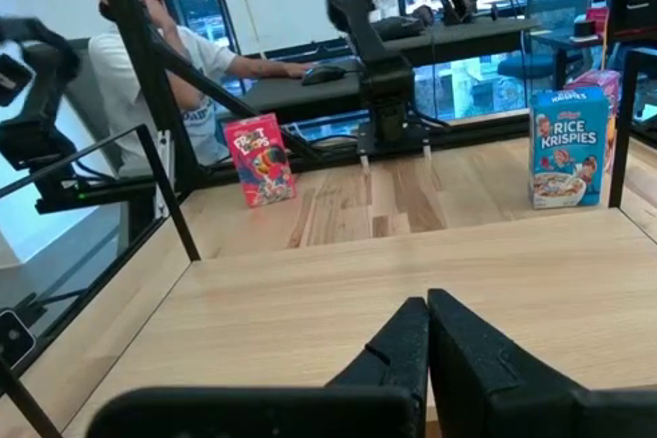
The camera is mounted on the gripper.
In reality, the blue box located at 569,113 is 3.0 in wide.
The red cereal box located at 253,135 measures 2.8 in across.
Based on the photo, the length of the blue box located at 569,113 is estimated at 5.1 in.
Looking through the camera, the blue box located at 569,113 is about 17.7 in away.
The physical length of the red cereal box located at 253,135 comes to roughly 4.8 in.
